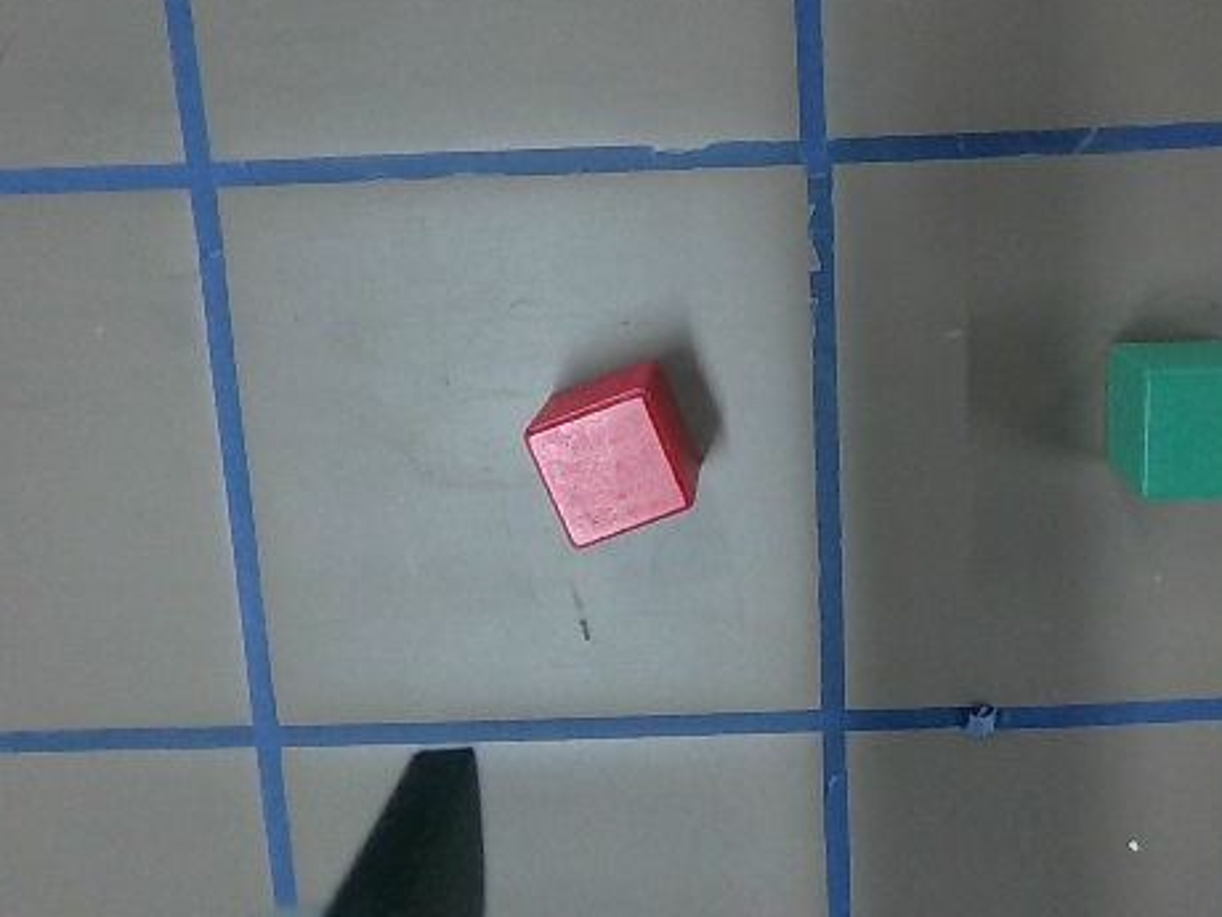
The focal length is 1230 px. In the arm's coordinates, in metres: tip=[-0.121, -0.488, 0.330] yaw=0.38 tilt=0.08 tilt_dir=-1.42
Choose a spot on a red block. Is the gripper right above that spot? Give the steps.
Red block: at (617, 461)
Going straight down, the gripper lands at: (798, 315)
Gap right in the image ≈ -0.068 m
Gap up in the image ≈ -0.045 m
Image right, in the arm's axes = (cos(yaw), sin(yaw)) = (cos(0.38), sin(0.38)) = (0.929, 0.371)
Image up, in the arm's axes = (-sin(yaw), cos(yaw)) = (-0.371, 0.929)
Move = gap right × image right + gap up × image up = -0.068 × (0.929, 0.371) + (-0.045) × (-0.371, 0.929) = (-0.046, -0.067) m
Target = tip + move = (-0.121, -0.488) + (-0.046, -0.067) = (-0.167, -0.555) m
Length of the move = √((-0.046)² + (-0.067)²) = 0.081 m
Lined up (within 0.02 m)? 0.081 ≥ 0.02, so no
